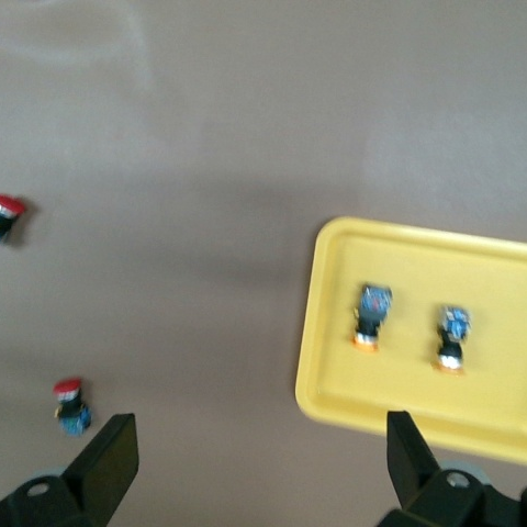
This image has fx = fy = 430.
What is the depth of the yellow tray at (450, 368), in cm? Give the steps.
True size ≈ 26.3 cm
Endpoints: (440, 444), (470, 236)
Size in the image = sqrt((470 - 440)^2 + (444 - 236)^2) = 210 px
Depth = focal length * true size / size in the image = 430 * 26.3 / 210 = 53.9 cm
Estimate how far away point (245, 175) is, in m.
0.538
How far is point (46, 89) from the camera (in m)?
0.564
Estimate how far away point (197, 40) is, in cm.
51.7
